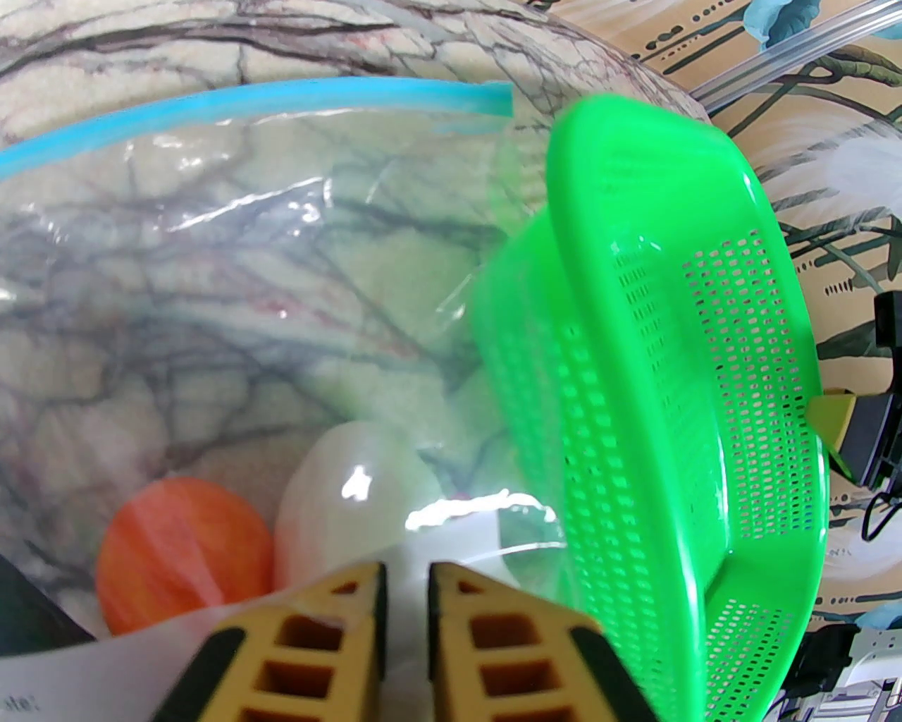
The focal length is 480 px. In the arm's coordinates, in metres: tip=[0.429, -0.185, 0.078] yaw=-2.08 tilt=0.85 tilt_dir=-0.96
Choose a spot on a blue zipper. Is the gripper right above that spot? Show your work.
Blue zipper: pixel (324, 94)
Going straight down, the gripper lands at: (299, 530)
Offset right in the picture ≈ -0.002 m
Offset up in the picture ≈ 0.184 m
Picture right, in the arm's axes = (cos(yaw), sin(yaw)) = (cos(-2.08), sin(-2.08)) = (-0.487, -0.873)
Picture up, in the arm's axes = (-sin(yaw), cos(yaw)) = (0.873, -0.487)
Move = offset right × picture right + offset up × picture up = -0.002 × (-0.487, -0.873) + 0.184 × (0.873, -0.487) = (0.162, -0.088) m
New position = tip + move = (0.429, -0.185) + (0.162, -0.088) = (0.591, -0.273) m
Distance to move = √(0.162² + (-0.088)²) = 0.184 m
Lined up (within 0.02 m)? 0.184 ≥ 0.02, so no
